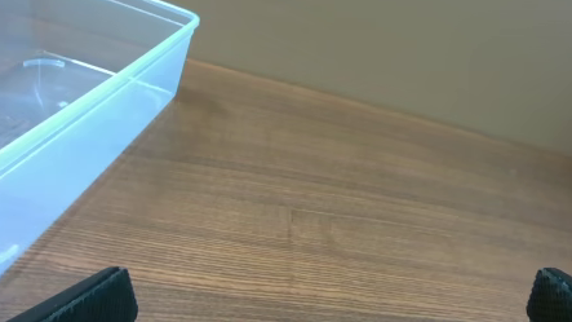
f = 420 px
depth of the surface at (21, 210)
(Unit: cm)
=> 26.0
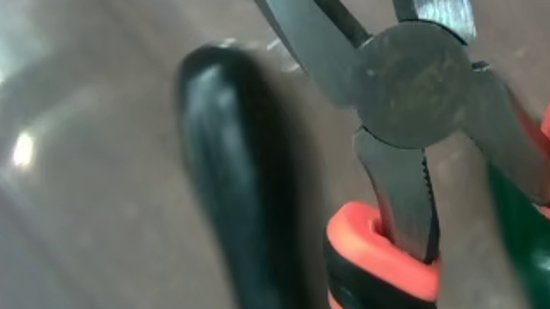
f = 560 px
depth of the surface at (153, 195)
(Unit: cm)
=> 14.8
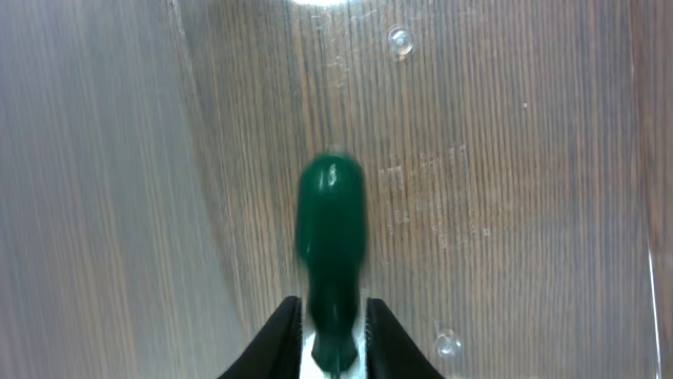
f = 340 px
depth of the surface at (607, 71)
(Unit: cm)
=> 12.7
